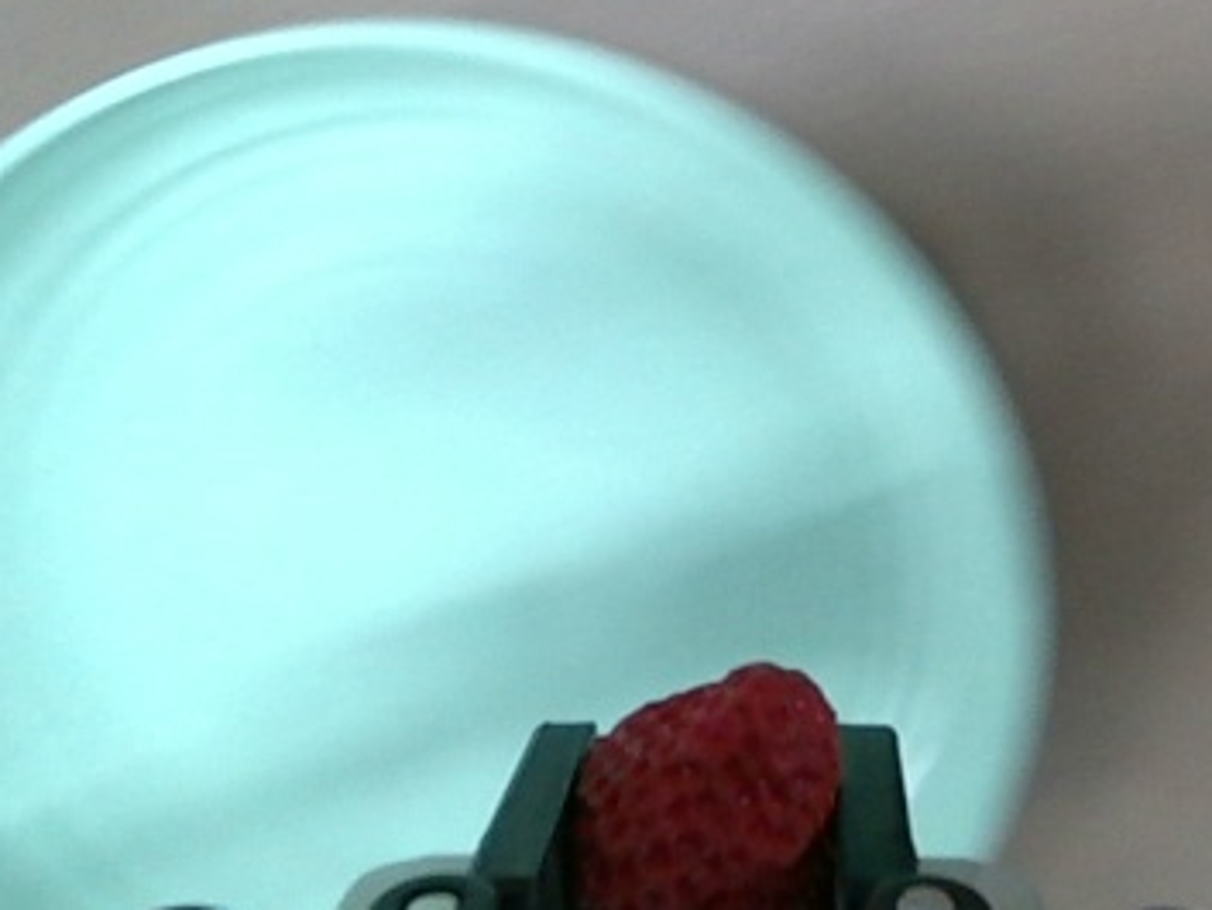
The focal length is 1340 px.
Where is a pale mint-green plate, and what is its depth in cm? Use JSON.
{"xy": [375, 396], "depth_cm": 22.4}
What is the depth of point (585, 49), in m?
0.22
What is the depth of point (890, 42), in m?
0.22
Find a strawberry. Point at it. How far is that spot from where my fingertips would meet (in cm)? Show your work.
Where the fingertips would meet: pixel (710, 803), depth ~ 16.4 cm
Strawberry: pixel (702, 825), depth ~ 13.4 cm
Forward = object depth - fingertip depth = 13.4 - 16.4 = -3.0 cm
Right of the fingertips ~ 0.1 cm
Down from the fingertips ~ -0.9 cm
Distance = sqrt(forward**2 + right**2 + down**2) = sqrt((-3.0)**2 + 0.1**2 + (-0.9)**2) = 3.1 cm
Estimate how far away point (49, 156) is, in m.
0.20
